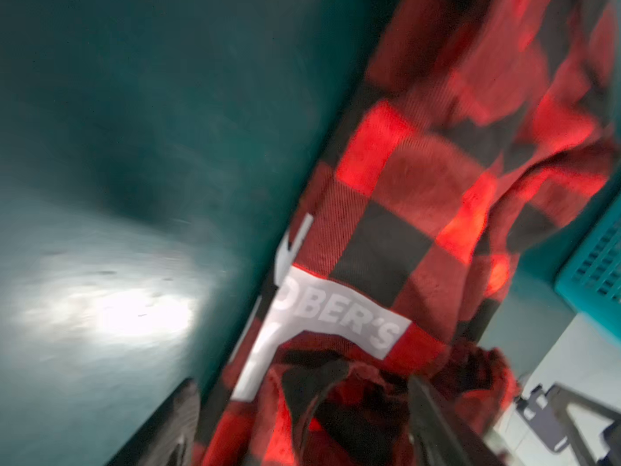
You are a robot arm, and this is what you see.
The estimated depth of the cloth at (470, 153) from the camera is 5.0 in.
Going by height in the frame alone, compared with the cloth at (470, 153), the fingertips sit lower.
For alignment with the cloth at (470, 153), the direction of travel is right.
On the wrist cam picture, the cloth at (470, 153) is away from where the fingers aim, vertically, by 2.3 in up.
